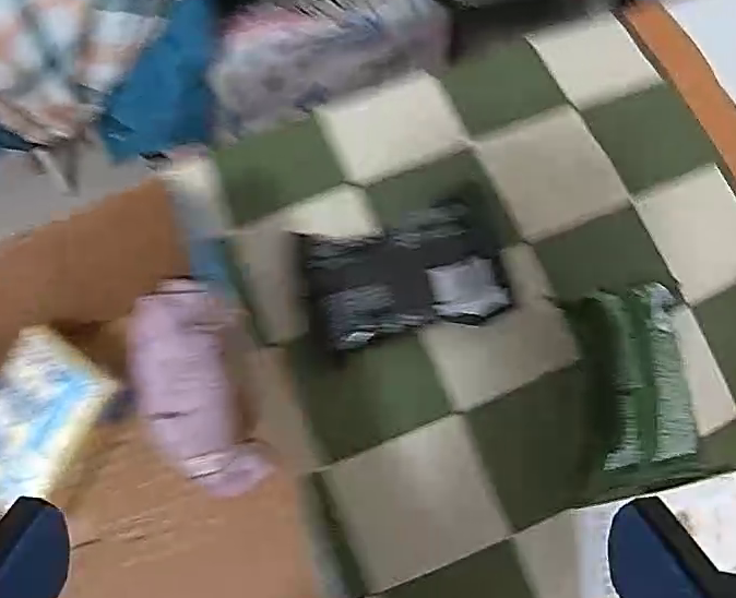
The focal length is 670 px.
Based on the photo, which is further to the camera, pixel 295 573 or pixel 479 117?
pixel 479 117

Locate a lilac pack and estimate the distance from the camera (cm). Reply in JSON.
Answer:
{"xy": [191, 390], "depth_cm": 30.9}

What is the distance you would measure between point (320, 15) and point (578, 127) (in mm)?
590

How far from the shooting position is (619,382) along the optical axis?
0.311 metres

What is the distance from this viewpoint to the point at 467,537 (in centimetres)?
32.9

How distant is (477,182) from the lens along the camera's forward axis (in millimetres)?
389

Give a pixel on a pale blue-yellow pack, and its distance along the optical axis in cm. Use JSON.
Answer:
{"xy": [36, 428], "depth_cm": 29.7}

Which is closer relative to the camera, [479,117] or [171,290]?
[171,290]

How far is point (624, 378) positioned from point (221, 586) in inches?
8.94

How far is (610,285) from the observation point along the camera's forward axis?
0.368 meters

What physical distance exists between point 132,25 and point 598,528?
747mm

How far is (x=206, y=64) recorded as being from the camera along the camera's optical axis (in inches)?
32.67

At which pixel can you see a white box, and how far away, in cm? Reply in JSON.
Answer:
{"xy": [713, 515], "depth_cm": 31.0}

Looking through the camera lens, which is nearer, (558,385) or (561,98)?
(558,385)

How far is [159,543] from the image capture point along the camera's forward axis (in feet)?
1.059

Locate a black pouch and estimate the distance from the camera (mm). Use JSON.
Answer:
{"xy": [404, 280], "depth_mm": 354}

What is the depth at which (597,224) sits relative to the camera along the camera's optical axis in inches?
14.97

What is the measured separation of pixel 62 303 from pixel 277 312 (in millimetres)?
118

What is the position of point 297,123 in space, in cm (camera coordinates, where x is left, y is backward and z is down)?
(4.3, -40.6, -10.9)

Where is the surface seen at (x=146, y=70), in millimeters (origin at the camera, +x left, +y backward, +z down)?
(284, -801, -298)

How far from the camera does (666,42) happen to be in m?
0.423

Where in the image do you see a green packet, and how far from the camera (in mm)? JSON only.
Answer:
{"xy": [637, 384], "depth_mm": 306}
